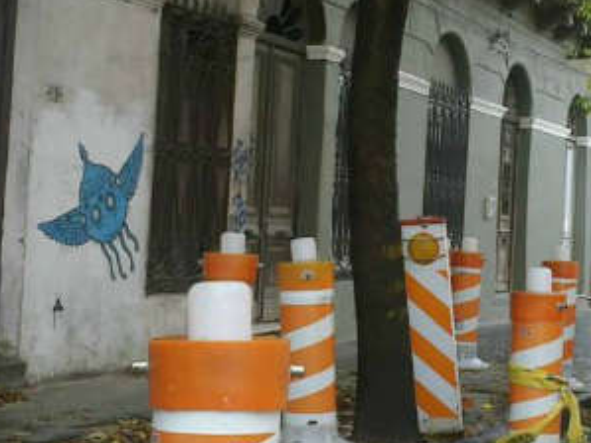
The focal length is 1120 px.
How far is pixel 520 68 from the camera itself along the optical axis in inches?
773

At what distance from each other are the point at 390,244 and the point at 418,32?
8603 millimetres

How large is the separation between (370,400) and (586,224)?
16.7 m

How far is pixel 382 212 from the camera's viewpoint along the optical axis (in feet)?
25.2

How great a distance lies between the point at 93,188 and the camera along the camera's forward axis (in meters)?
10.2

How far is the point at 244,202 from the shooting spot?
1243 centimetres

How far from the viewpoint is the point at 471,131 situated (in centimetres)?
1763

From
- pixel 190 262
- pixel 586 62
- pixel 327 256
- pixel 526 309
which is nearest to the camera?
pixel 526 309

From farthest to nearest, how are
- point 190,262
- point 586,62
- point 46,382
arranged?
point 586,62 > point 190,262 > point 46,382

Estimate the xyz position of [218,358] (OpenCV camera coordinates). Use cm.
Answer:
(-16, 29, 240)

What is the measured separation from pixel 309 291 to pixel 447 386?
1635 mm

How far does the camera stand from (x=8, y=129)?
956cm

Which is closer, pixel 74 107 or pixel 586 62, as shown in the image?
pixel 74 107

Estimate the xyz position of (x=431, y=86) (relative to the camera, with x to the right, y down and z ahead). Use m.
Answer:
(2.01, -2.00, 16.46)

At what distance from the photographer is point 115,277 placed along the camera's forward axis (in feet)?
34.3

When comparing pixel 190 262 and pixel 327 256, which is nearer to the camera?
pixel 190 262

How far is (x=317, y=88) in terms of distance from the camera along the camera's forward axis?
13.7m

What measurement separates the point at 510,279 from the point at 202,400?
59.7 feet

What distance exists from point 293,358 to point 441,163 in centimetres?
1023

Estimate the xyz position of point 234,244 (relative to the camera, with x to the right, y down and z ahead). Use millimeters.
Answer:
(-428, 160, 8035)

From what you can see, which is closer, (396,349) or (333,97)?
(396,349)

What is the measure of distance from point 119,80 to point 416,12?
6.34m

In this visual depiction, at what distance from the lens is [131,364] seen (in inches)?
418
